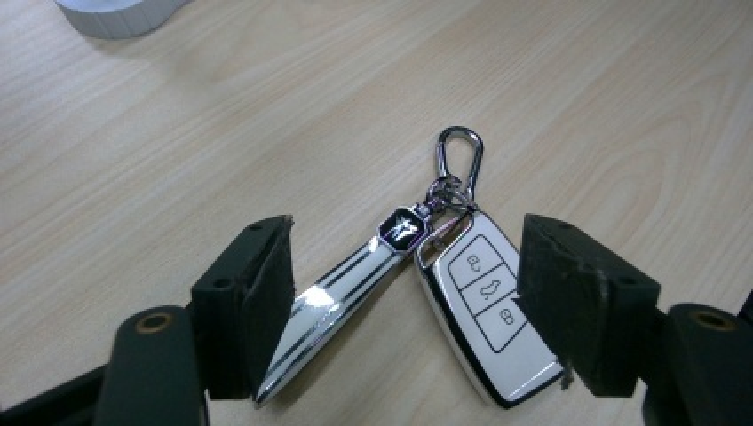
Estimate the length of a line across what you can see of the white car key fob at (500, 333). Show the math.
True span: about 5.8 cm
Opposite edges: (456, 240), (530, 395)
Span in pixels = sqrt((530 - 456)^2 + (395 - 240)^2) = 172 px
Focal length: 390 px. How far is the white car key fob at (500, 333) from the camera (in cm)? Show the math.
Depth = focal length * true span / span in pixels = 390 * 5.8 / 172 = 13.2 cm
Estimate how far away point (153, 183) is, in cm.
16.8
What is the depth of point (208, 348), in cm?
6.8
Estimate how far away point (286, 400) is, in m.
0.135
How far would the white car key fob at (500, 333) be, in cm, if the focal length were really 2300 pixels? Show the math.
Depth = focal length * true span / span in pixels = 2300 * 5.8 / 172 = 77.6 cm
